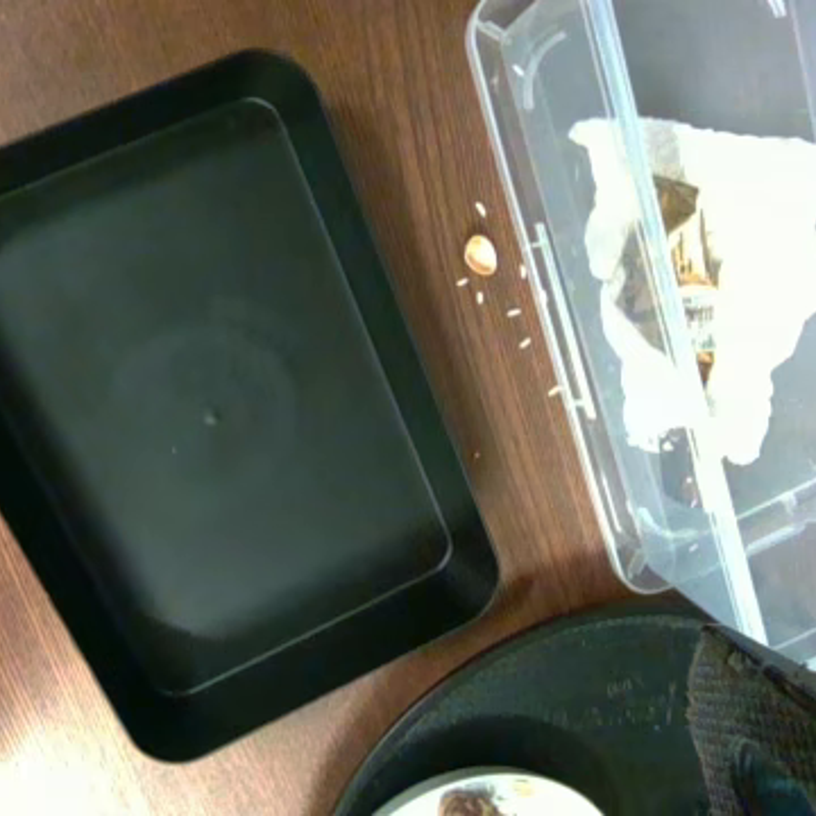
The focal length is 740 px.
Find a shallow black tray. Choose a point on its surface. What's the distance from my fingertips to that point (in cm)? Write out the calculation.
Where the fingertips would meet: at (330, 671), depth ≈ 9.5 cm
Shallow black tray: at (125, 273), depth ≈ 32.8 cm
Forward = object depth - fingertip depth = 32.8 - 9.5 = 23.3 cm
Right of the fingertips ≈ -9.4 cm
Down from the fingertips ≈ -9.5 cm
Straight-line distance = sqrt(forward^2 + right^2 + down^2) = sqrt(23.3^2 + (-9.4)^2 + (-9.5)^2) = 26.9 cm
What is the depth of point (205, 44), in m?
0.32
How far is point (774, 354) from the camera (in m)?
0.39
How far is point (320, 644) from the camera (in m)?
0.37
